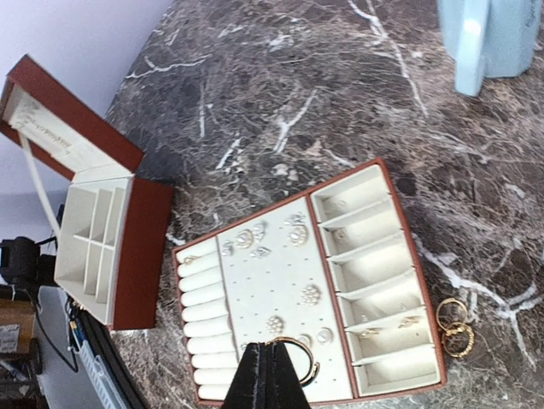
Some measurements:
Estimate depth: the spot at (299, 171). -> 25 cm
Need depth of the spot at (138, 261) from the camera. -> 30 cm
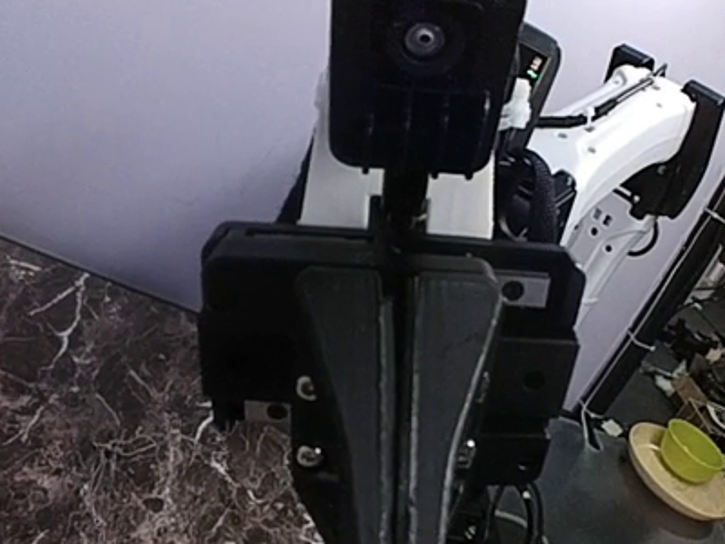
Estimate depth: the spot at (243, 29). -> 65 cm
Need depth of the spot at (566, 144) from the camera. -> 33 cm
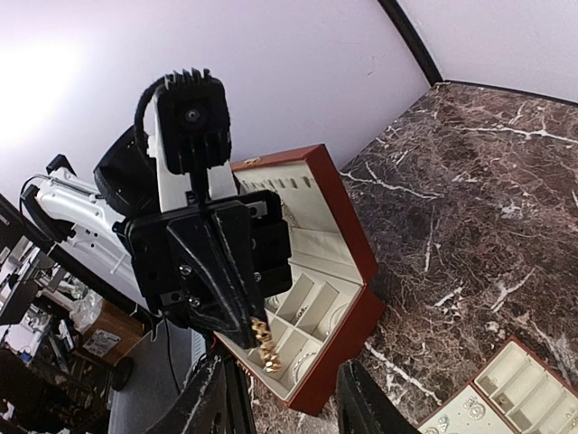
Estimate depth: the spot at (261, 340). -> 11 cm
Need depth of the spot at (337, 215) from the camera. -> 32 cm
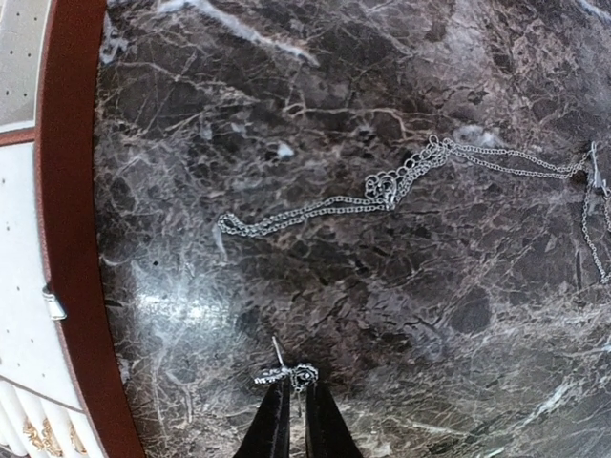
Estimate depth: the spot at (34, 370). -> 8 cm
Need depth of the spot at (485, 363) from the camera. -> 10 cm
